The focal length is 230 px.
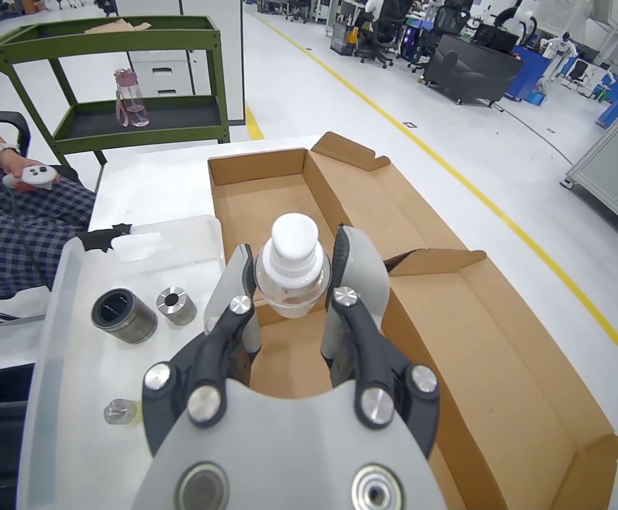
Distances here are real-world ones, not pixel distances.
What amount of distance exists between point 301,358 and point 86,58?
13.723 ft

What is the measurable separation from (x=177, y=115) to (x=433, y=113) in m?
2.713

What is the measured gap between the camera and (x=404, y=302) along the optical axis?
1.011 feet

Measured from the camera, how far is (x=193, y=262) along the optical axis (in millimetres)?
391

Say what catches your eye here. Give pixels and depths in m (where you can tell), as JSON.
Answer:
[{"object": "clear plastic tray", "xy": [59, 289]}, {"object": "slotted metal cylinder", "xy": [176, 304], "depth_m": 0.300}, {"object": "small metal nut", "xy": [119, 411], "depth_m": 0.234}, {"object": "dark cylindrical bearing", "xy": [124, 315], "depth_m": 0.269}, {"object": "green cart", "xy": [116, 41], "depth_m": 0.621}]

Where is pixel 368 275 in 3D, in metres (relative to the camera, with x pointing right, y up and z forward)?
(0.031, -0.013, 0.104)

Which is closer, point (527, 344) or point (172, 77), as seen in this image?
point (527, 344)

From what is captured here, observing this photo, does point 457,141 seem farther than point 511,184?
Yes

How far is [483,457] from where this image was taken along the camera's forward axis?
8.29 inches

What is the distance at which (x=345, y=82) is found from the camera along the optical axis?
2770 mm

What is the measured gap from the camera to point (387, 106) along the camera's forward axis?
2485 mm

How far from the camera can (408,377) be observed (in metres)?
0.068

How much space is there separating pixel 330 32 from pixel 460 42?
266.9 centimetres

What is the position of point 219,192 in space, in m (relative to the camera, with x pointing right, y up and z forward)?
(-0.173, 0.115, 0.493)

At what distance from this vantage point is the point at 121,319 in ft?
0.872

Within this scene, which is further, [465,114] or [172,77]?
[465,114]

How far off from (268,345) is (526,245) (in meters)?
1.847

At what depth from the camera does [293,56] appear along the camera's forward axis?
3.208 metres
